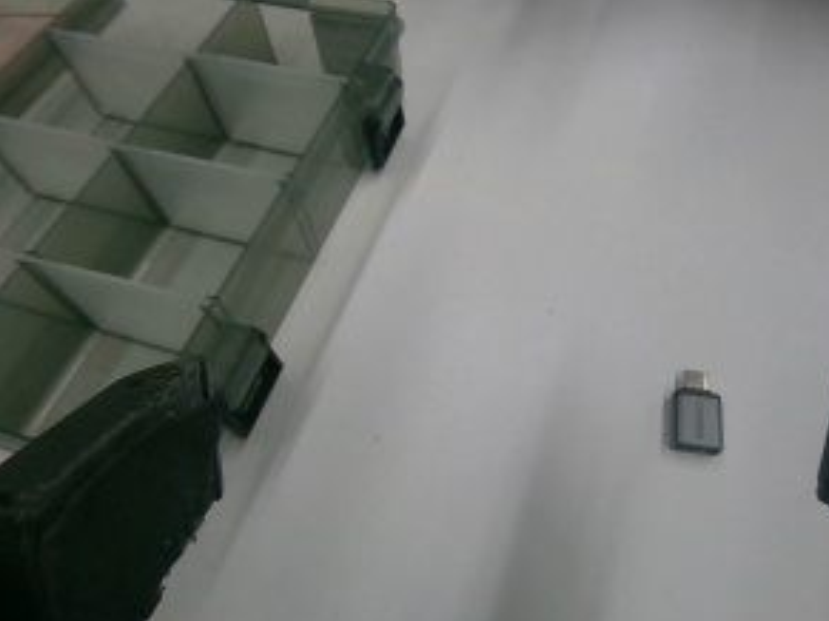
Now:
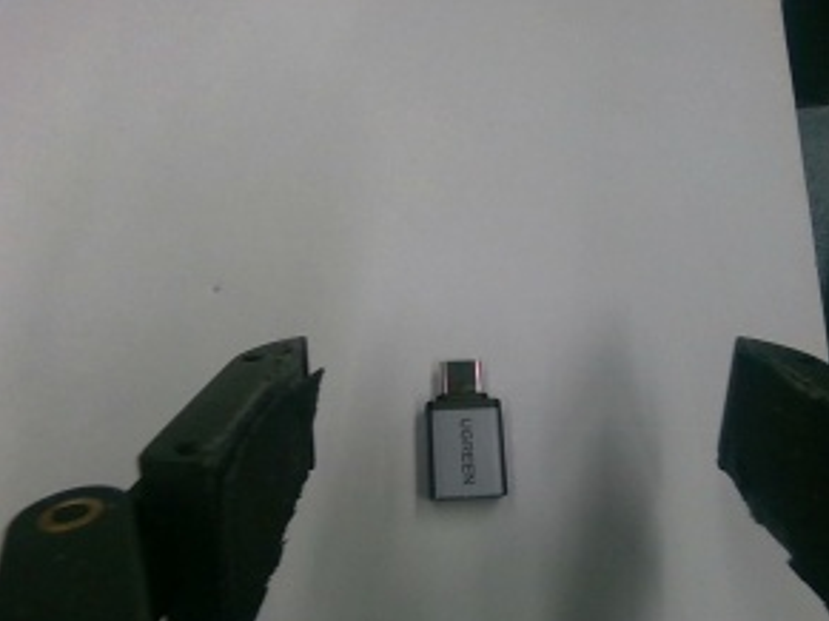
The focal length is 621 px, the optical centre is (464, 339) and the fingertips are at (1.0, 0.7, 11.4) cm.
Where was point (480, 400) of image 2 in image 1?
[708, 393]
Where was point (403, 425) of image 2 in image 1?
[656, 403]
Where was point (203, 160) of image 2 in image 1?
[545, 239]
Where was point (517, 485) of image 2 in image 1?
[726, 446]
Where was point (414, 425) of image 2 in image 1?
[663, 405]
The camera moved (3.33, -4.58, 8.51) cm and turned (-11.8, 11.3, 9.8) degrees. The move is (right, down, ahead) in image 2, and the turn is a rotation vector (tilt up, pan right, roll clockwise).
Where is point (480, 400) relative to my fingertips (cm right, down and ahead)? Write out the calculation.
Match in image 1: (708, 393)
Lens distortion: small
Without the rotation = (708, 393) rotated by (11.8, -11.3, -9.8) degrees = (572, 235)
Parallax in y = 235 - 400 = -165 px
Pixels from centre = 235 - 339 = -104 px
Depth = (focal length * move down - pixels from centre * move ahead) / parallax = (621 * (-4.58) - (-104) * 8.51) / (-165) = (-2844.18 - (-885.04)) / (-165) = -1959.14 / (-165) = 11.9 cm
Right of the camera = (x - centre x) * depth / focal length = (480 - 464) * 11.9 / 621 = 0.3 cm
Down from the camera = (y - centre y) * depth / focal length = (400 - 339) * 11.9 / 621 = 1.2 cm
Offset = (right, down, depth) - fingertips = (0.3, 1.2, 11.9) - (1.0, 0.7, 11.4) = (-0.7, 0.5, 0.5) cm
Between the fingers? yes
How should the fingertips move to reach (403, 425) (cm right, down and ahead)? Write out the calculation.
Match in image 1: (656, 403)
Lens distortion: small
Without the rotation = (656, 403) rotated by (11.8, -11.3, -9.8) degrees = (526, 253)
Parallax in y = 253 - 425 = -172 px
Pixels from centre = 253 - 339 = -86 px
Depth = (focal length * move down - pixels from centre * move ahead) / parallax = (621 * (-4.58) - (-86) * 8.51) / (-172) = (-2844.18 - (-731.86)) / (-172) = -2112.32 / (-172) = 12.3 cm
Right of the camera = (x - centre x) * depth / focal length = (403 - 464) * 12.3 / 621 = -1.2 cm
Down from the camera = (y - centre y) * depth / focal length = (425 - 339) * 12.3 / 621 = 1.7 cm
Offset = (right, down, depth) - fingertips = (-1.2, 1.7, 12.3) - (1.0, 0.7, 11.4) = (-2.2, 1.0, 0.9) cm
Between the fingers? maybe
